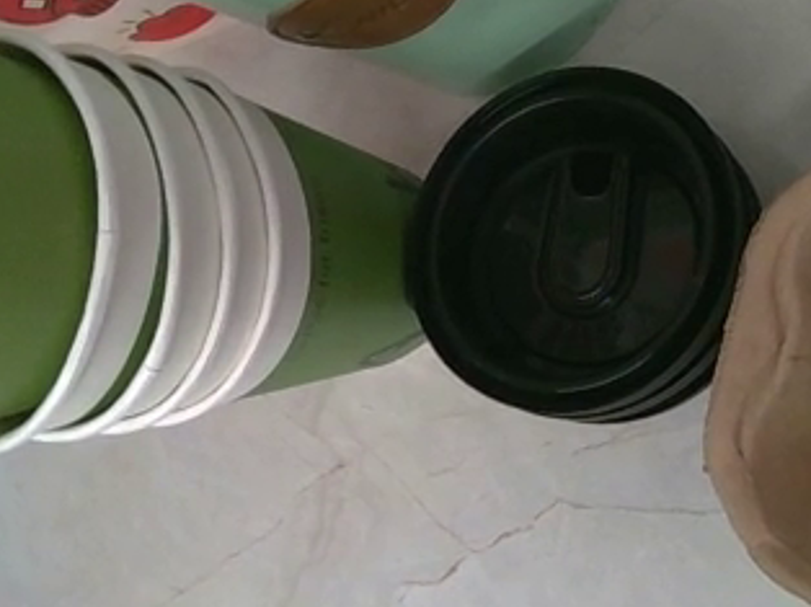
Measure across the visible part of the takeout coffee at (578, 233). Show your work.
Real span ~ 9.2 cm
Edges: (527, 409), (626, 72)
Span in pixels = sqrt((626 - 527)**2 + (409 - 72)**2) = 351 px
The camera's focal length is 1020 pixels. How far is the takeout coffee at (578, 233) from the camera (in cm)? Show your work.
Depth = focal length * real span / span in pixels = 1020 * 9.2 / 351 = 26.7 cm
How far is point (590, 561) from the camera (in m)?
0.302
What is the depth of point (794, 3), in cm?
27.6
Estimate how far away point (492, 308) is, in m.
0.283
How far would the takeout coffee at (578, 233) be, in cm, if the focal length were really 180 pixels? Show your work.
Depth = focal length * real span / span in pixels = 180 * 9.2 / 351 = 4.7 cm
